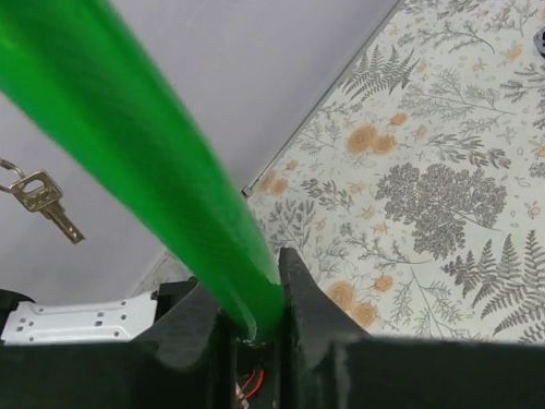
1. What's the depth to point 367,106? Roughly is fine.
Close to 657 millimeters.
2. Camera distance of point 509,145? Roughly is fine.
Roughly 485 millimeters.
3. Which is the closer of the two, point 457,8 or point 17,323?
Going with point 17,323.
4. What's the depth to point 140,204? Roughly is fine.
It's 65 millimeters away.
5. Measure how much further back point 174,69 is relative to point 528,239. Roughly is fine.
About 268 millimeters further away.
6. what's the real distance point 457,8 to point 509,145
Roughly is fine.
Around 251 millimeters.
7. How long would a straight line from point 174,69 to point 17,323 be? Roughly is fine.
About 403 millimeters, straight-line.
